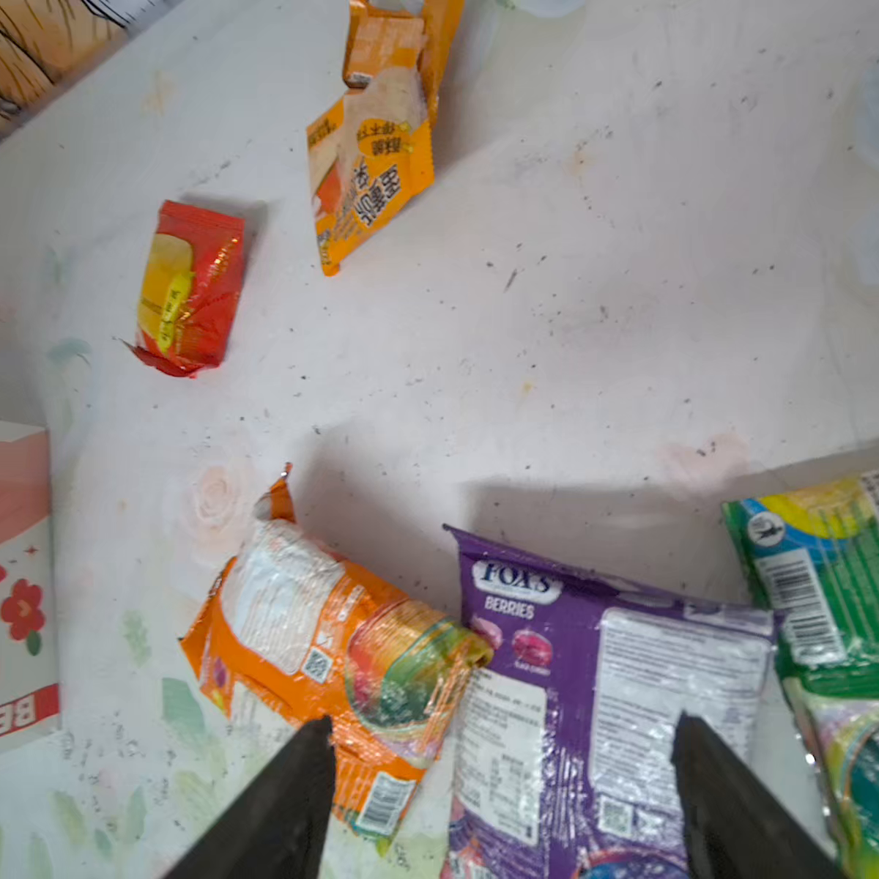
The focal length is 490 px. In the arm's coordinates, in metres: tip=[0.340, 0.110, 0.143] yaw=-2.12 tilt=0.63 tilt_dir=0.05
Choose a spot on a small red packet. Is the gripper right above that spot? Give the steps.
Small red packet: at (187, 289)
Where the gripper would land: (597, 617)
Offset right in the picture ≈ -0.232 m
Offset up in the picture ≈ 0.155 m
Picture right, in the arm's axes = (cos(yaw), sin(yaw)) = (cos(-2.12), sin(-2.12)) = (-0.522, -0.853)
Picture up, in the arm's axes = (-sin(yaw), cos(yaw)) = (0.853, -0.522)
Move = offset right × picture right + offset up × picture up = -0.232 × (-0.522, -0.853) + 0.155 × (0.853, -0.522) = (0.253, 0.117) m
Goal = tip + move = (0.340, 0.110) + (0.253, 0.117) = (0.593, 0.227) m
Distance to move = √(0.253² + 0.117²) = 0.279 m
Lined up (within 0.02 m)? 0.279 ≥ 0.02, so no
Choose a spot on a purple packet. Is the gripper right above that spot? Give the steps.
Purple packet: at (603, 686)
Where the gripper would land: (597, 617)
Offset right in the picture ≈ 0.002 m
Offset up in the picture ≈ -0.024 m
Picture right, in the arm's axes = (cos(yaw), sin(yaw)) = (cos(-2.12), sin(-2.12)) = (-0.522, -0.853)
Picture up, in the arm's axes = (-sin(yaw), cos(yaw)) = (0.853, -0.522)
Move = offset right × picture right + offset up × picture up = 0.002 × (-0.522, -0.853) + (-0.024) × (0.853, -0.522) = (-0.022, 0.011) m
Goal = tip + move = (0.340, 0.110) + (-0.022, 0.011) = (0.318, 0.121) m
Distance to move = √((-0.022)² + 0.011²) = 0.025 m
Lined up (within 0.02 m)? 0.025 ≥ 0.02, so no
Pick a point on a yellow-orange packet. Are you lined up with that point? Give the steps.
Yellow-orange packet: at (374, 151)
Where the gripper would land: (597, 617)
Offset right in the picture ≈ -0.096 m
Offset up in the picture ≈ 0.190 m
Picture right, in the arm's axes = (cos(yaw), sin(yaw)) = (cos(-2.12), sin(-2.12)) = (-0.522, -0.853)
Picture up, in the arm's axes = (-sin(yaw), cos(yaw)) = (0.853, -0.522)
Move = offset right × picture right + offset up × picture up = -0.096 × (-0.522, -0.853) + 0.190 × (0.853, -0.522) = (0.212, -0.017) m
Goal = tip + move = (0.340, 0.110) + (0.212, -0.017) = (0.552, 0.093) m
Distance to move = √(0.212² + (-0.017)²) = 0.213 m
Lined up (within 0.02 m)? 0.213 ≥ 0.02, so no
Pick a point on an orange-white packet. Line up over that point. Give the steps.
Orange-white packet: at (337, 648)
Where the gripper would land: (597, 617)
Offset right in the picture ≈ -0.113 m
Offset up in the picture ≈ -0.019 m
Picture right, in the arm's axes = (cos(yaw), sin(yaw)) = (cos(-2.12), sin(-2.12)) = (-0.522, -0.853)
Picture up, in the arm's axes = (-sin(yaw), cos(yaw)) = (0.853, -0.522)
Move = offset right × picture right + offset up × picture up = -0.113 × (-0.522, -0.853) + (-0.019) × (0.853, -0.522) = (0.043, 0.106) m
Goal = tip + move = (0.340, 0.110) + (0.043, 0.106) = (0.383, 0.216) m
Distance to move = √(0.043² + 0.106²) = 0.114 m
Lined up already (within 0.02 m)? 0.114 ≥ 0.02, so no
